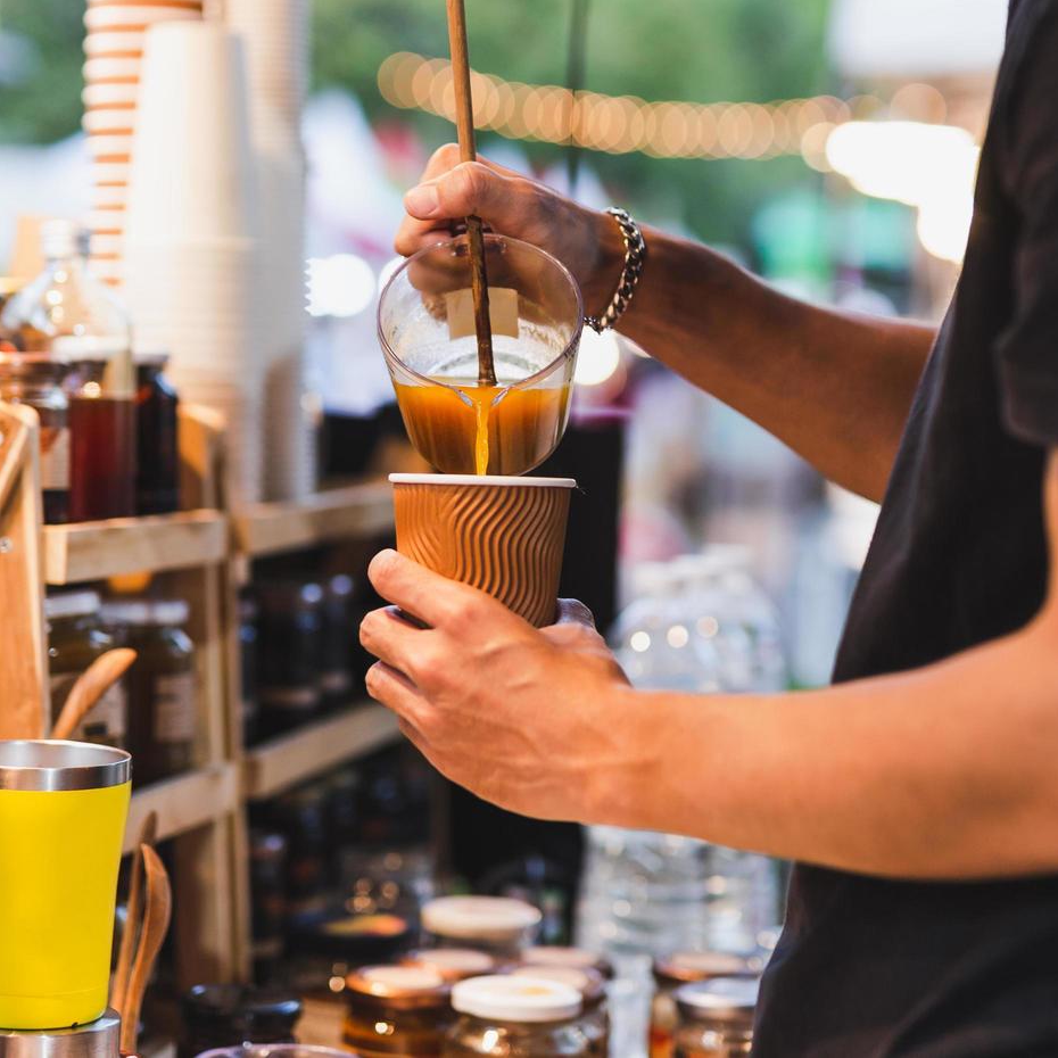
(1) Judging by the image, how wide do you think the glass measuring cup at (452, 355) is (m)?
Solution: 0.08 meters wide.
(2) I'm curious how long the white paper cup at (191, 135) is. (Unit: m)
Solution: Probably 0.13 meters.
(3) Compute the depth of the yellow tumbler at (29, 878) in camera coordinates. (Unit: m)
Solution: Roughly 1.13 meters from the viewpoint.
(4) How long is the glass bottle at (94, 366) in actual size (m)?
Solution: I make the glass bottle at (94, 366) about 0.17 meters.
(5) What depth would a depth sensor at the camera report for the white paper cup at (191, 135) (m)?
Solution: Estimated at 1.58 meters.
